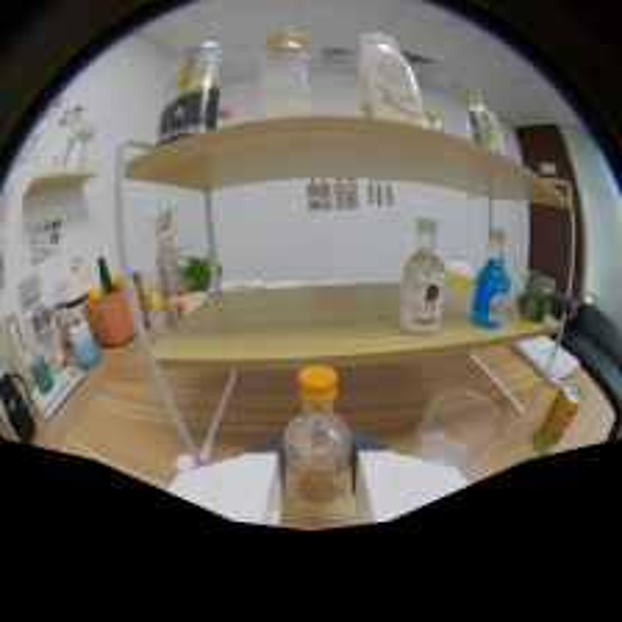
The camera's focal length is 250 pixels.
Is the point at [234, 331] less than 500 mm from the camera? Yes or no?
Yes.
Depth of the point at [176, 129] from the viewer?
119 mm.
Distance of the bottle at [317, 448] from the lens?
98 mm.
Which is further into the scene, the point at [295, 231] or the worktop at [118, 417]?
The point at [295, 231].
